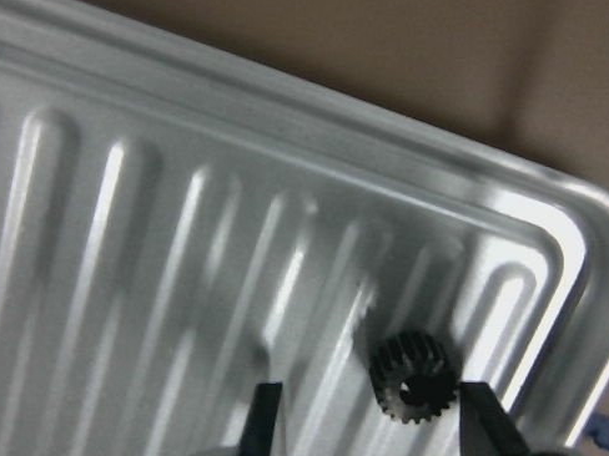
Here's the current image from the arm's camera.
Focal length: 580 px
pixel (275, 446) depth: 13.7 cm
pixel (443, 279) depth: 14.9 cm
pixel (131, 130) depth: 13.9 cm
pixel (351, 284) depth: 15.0 cm
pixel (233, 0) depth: 13.1 cm
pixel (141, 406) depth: 16.2 cm
